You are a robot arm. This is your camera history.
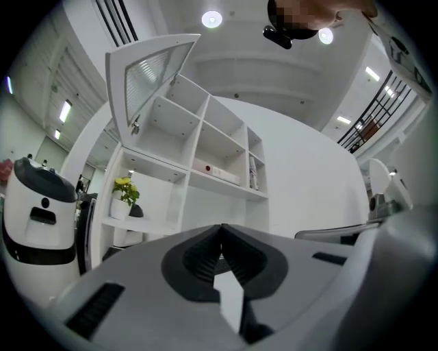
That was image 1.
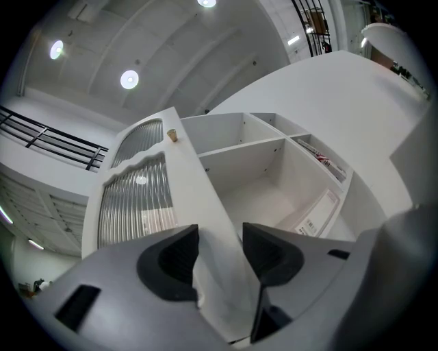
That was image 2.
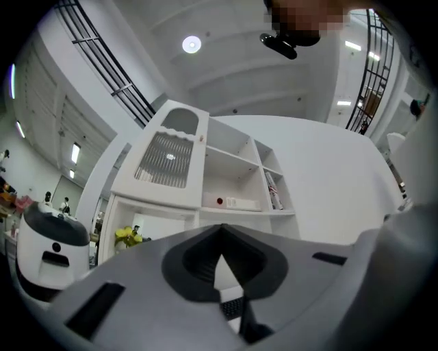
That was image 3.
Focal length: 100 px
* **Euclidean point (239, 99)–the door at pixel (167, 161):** 485 cm
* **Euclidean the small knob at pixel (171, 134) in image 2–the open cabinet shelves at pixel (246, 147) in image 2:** 24 cm
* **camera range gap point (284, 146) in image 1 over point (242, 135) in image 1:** 38 cm
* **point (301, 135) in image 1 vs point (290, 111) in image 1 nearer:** point (301, 135) in image 1
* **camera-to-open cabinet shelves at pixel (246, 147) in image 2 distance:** 33 cm
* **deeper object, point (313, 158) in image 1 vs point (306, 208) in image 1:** point (313, 158) in image 1
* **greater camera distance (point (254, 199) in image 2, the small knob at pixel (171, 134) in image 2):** point (254, 199) in image 2
